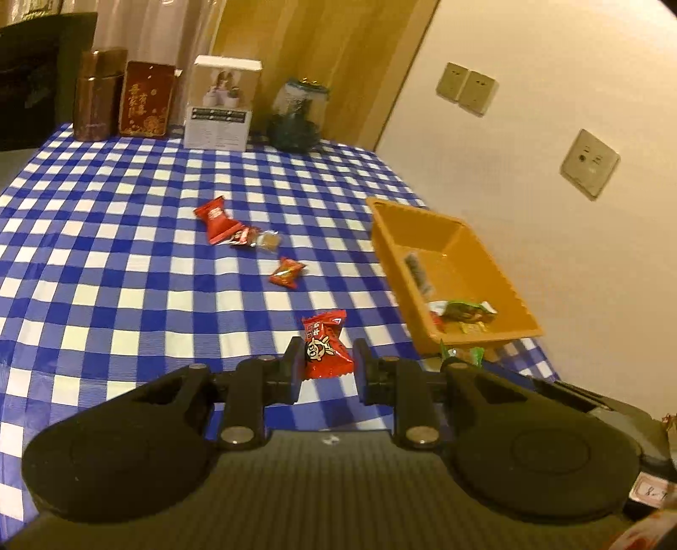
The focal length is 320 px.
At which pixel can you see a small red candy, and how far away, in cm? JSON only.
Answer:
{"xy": [288, 273], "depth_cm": 36.8}

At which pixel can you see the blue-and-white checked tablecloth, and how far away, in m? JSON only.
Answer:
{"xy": [106, 237], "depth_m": 0.325}

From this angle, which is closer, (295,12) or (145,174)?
(145,174)

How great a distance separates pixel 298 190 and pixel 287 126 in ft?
0.61

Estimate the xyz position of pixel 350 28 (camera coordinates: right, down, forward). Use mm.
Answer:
(51, -574, 600)

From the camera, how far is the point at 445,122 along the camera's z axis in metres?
0.63

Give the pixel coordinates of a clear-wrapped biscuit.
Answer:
(269, 241)

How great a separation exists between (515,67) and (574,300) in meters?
0.45

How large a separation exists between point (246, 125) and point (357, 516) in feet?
2.14

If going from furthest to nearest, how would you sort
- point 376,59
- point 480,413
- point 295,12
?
point 376,59
point 295,12
point 480,413

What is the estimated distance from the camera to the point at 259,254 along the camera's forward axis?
15.75 inches

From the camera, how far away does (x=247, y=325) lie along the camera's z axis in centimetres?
31.1

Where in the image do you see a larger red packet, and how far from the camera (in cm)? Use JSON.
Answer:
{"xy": [218, 220], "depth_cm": 39.3}

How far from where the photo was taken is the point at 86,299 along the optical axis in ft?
0.84

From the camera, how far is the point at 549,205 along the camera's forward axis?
1.405 ft

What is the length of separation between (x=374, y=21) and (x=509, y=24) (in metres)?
0.33

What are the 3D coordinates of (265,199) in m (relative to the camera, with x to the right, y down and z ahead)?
(-0.105, -0.111, 0.503)

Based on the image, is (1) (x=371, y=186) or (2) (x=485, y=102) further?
(1) (x=371, y=186)

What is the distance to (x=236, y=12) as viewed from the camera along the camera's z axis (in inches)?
19.47

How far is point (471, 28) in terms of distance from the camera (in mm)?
516

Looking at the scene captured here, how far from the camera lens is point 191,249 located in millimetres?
368

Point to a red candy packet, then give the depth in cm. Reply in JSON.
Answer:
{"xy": [325, 345], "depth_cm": 14.8}
